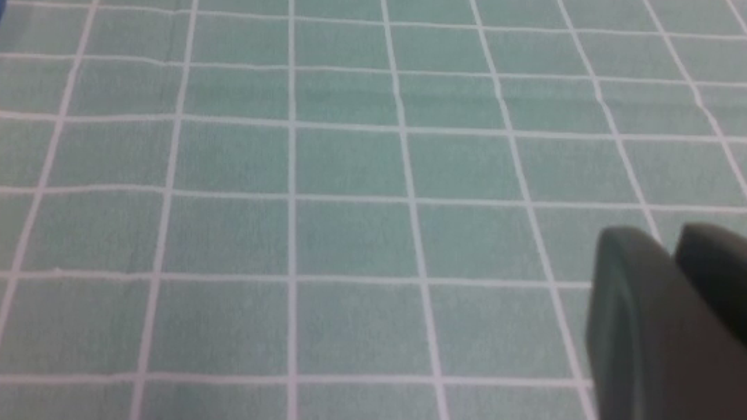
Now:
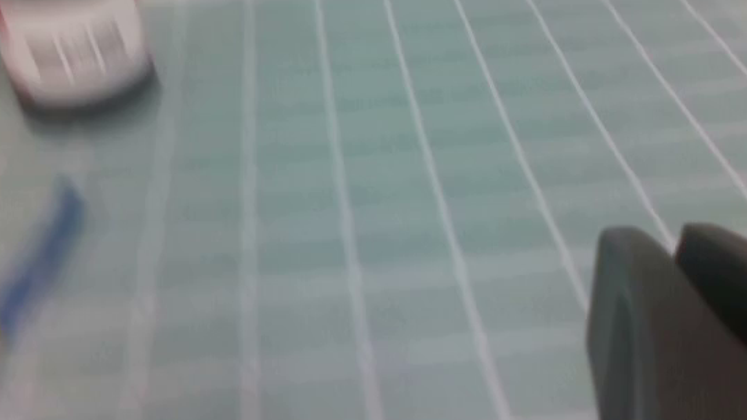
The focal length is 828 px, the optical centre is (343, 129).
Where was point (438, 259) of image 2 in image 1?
[361, 7]
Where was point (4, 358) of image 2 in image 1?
out of view
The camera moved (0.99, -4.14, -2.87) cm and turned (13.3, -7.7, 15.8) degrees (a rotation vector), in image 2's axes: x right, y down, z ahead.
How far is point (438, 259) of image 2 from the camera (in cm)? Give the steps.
Same point in image 1: (361, 7)
Lens distortion: small
Corrected for the turn = (361, 7) rotated by (-13.3, 7.7, -15.8) degrees = (464, 182)
Disparity in y = 182 − 259 = -77 px
Pixels from centre = 182 − 129 = 53 px
Depth = (focal length × move down − pixels from centre × move ahead) ÷ disparity = (828 × (-4.14) − 53 × (-2.87)) ÷ (-77) = (-3427.92 − (-152.11)) ÷ (-77) = -3275.81 ÷ (-77) = 42.5 cm
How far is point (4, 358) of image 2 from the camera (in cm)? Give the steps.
Same point in image 1: out of view, so can't triangulate
Estimated depth ≈ 38.8 cm
